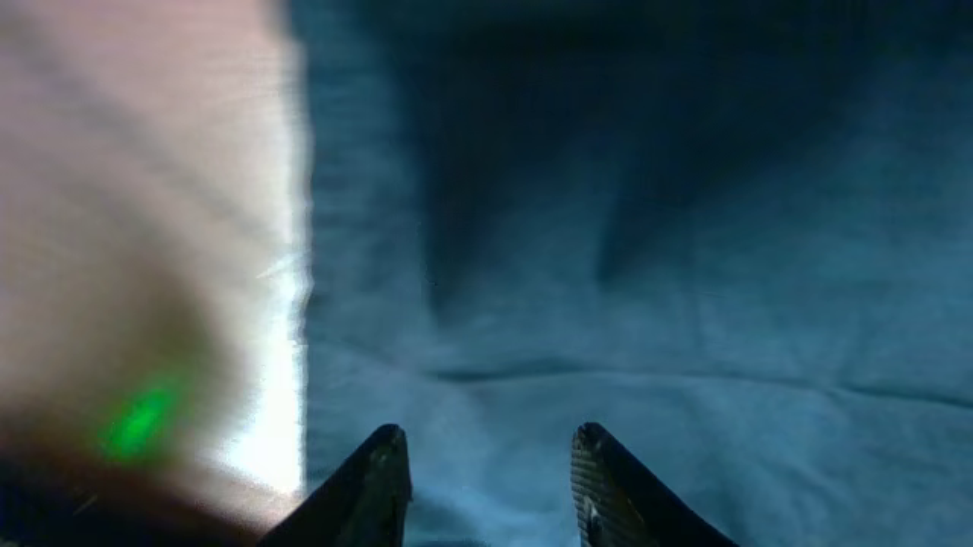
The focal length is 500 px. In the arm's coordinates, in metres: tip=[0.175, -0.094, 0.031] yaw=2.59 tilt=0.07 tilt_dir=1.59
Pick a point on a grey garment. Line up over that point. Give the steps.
Grey garment: at (643, 219)
Spot straight below the gripper: (481, 319)
Offset right in the image: about 0.039 m
Offset up in the image: about 0.030 m
Image right, in the arm's axes = (cos(yaw), sin(yaw)) = (cos(2.59), sin(2.59)) = (-0.852, 0.524)
Image up, in the arm's axes = (-sin(yaw), cos(yaw)) = (-0.524, -0.852)
Move = offset right * image right + offset up * image up = 0.039 * (-0.852, 0.524) + 0.030 * (-0.524, -0.852) = (-0.049, -0.005) m
New position = tip + move = (0.175, -0.094) + (-0.049, -0.005) = (0.126, -0.099) m
Distance to move = sqrt((-0.049)^2 + (-0.005)^2) = 0.049 m
Lined up already (within 0.02 m)? 0.049 >= 0.02, so no
